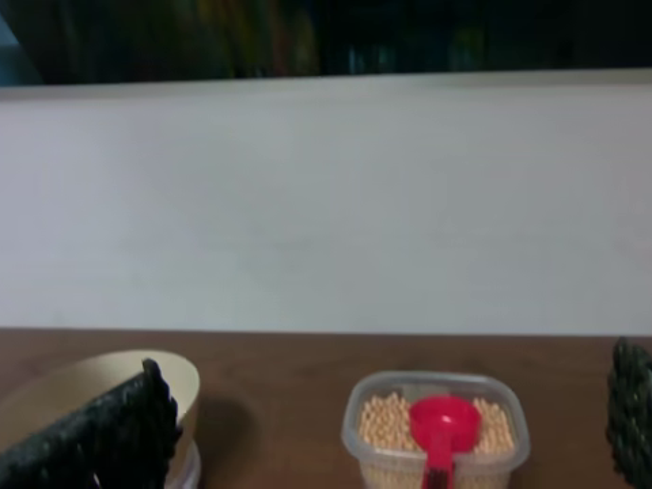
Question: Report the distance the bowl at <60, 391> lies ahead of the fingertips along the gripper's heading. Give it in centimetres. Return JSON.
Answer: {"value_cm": 24.1}

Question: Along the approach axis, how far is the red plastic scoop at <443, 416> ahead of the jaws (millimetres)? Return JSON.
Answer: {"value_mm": 238}

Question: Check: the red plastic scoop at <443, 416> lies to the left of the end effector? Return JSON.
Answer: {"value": false}

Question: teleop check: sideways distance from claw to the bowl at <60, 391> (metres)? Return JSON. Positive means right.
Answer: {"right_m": -0.300}

